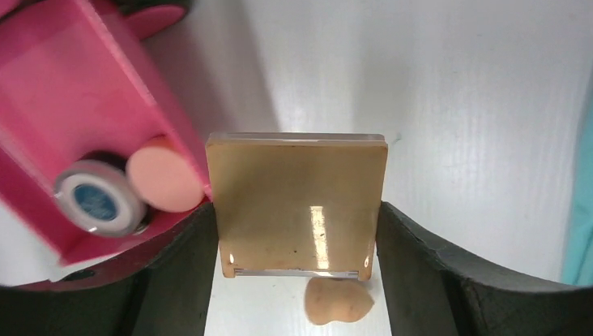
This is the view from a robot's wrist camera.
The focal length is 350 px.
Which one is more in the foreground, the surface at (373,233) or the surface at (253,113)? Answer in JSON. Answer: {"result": "surface at (373,233)"}
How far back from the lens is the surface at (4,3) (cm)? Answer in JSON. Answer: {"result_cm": 14.7}
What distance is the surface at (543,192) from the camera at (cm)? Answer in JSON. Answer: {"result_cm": 23.3}
